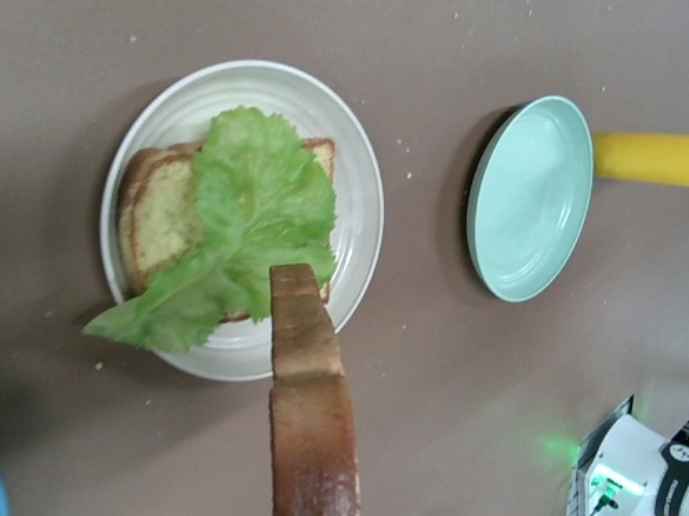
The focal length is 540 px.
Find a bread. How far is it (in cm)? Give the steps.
Position in the image: (312, 421)
Endpoints: (272, 464), (355, 462)
Span in pixels = sqrt((355 - 272)^2 + (464 - 462)^2) = 83 px
Real span ≈ 1.8 cm
Depth = focal length * real span / span in pixels = 540 * 1.8 / 83 = 11.7 cm
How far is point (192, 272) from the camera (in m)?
0.30
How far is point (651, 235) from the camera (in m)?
0.80
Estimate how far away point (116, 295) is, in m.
0.29
